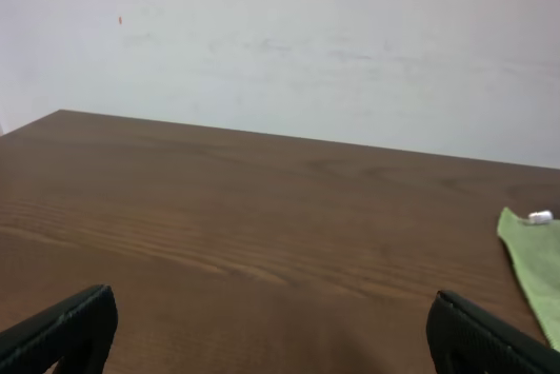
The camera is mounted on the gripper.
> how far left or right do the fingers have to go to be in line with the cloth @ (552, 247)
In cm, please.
right 32.1 cm
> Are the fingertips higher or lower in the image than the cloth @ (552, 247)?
lower
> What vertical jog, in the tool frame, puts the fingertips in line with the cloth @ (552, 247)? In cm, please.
down 16.0 cm
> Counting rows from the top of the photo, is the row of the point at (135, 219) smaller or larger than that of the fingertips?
smaller
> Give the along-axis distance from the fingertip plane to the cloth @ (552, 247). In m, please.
0.244 m
